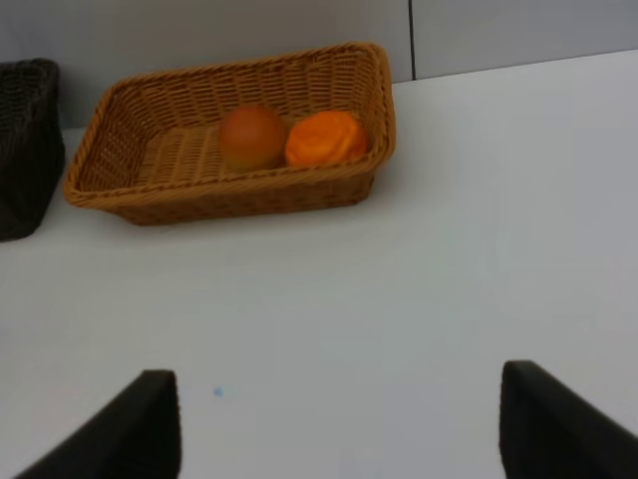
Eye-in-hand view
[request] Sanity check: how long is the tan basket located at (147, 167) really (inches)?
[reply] I'd put the tan basket located at (147, 167) at 11 inches.
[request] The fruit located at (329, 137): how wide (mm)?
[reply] Around 69 millimetres, I'd say.
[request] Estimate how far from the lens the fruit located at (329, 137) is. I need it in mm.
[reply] Maybe 515 millimetres.
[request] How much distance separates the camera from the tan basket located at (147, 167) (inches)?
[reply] I'd say 25 inches.
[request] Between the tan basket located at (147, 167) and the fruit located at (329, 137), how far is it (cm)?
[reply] Close to 22 centimetres.
